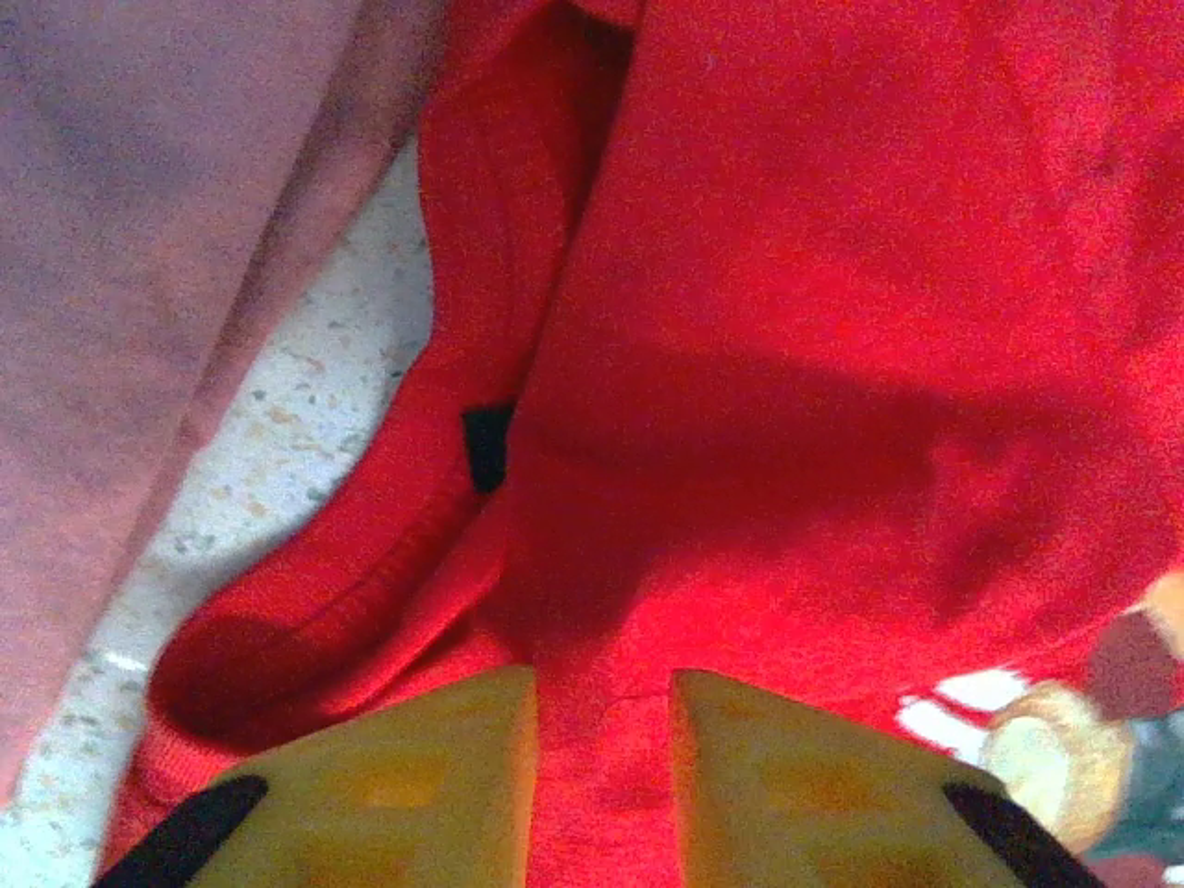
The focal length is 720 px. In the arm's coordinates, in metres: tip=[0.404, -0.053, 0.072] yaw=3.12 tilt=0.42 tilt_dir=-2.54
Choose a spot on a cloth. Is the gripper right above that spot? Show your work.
Cloth: pixel (195, 148)
Going straight down, the gripper lands at: (544, 613)
Offset right in the picture ≈ -0.046 m
Offset up in the picture ≈ 0.071 m
Picture right, in the arm's axes = (cos(yaw), sin(yaw)) = (cos(3.12), sin(3.12)) = (-1.000, 0.022)
Picture up, in the arm's axes = (-sin(yaw), cos(yaw)) = (-0.022, -1.000)
Move = offset right · picture right + offset up · picture up = -0.046 · (-1.000, 0.022) + 0.071 · (-0.022, -1.000) = (0.044, -0.072) m
Goal = tip + move = (0.404, -0.053) + (0.044, -0.072) = (0.448, -0.125) m
Distance to move = √(0.044² + (-0.072)²) = 0.084 m
Lined up (within 0.02 m)? 0.084 ≥ 0.02, so no
